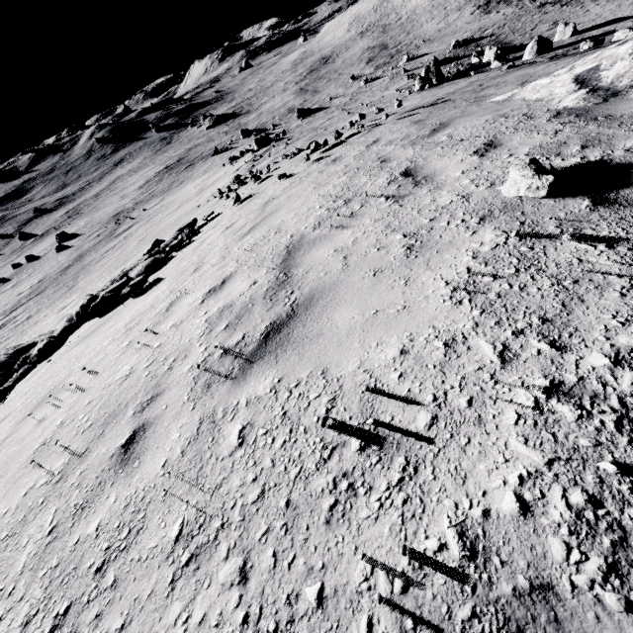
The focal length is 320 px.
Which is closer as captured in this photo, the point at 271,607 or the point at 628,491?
the point at 628,491

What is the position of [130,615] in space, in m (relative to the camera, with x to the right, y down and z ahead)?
(-0.87, 1.40, 1.48)

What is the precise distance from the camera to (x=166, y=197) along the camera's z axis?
118 feet

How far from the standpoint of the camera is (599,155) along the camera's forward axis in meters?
2.97

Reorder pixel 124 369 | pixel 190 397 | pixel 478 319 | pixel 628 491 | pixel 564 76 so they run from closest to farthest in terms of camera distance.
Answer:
pixel 628 491, pixel 478 319, pixel 190 397, pixel 124 369, pixel 564 76

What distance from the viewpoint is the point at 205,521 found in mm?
1684

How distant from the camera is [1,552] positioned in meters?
2.22

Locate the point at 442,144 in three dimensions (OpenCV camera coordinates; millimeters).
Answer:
(2076, -2825, 5211)

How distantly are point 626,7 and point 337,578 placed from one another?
157ft

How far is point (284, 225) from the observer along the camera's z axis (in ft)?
17.4

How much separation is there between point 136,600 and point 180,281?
5262 millimetres

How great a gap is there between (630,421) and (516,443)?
408mm

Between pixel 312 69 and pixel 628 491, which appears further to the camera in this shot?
pixel 312 69

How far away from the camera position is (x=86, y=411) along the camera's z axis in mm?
3285

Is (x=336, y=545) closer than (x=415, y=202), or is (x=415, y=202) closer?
(x=336, y=545)

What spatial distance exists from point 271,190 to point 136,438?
805cm

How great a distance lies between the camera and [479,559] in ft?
3.59

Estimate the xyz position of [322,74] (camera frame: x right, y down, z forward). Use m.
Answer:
(1.37, -51.48, 67.38)

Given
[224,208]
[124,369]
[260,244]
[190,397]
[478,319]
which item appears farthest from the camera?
[224,208]

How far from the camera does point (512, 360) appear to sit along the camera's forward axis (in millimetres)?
1622

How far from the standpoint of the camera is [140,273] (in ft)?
29.9

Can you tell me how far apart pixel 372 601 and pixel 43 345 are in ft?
30.7

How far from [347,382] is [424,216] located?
2239 millimetres
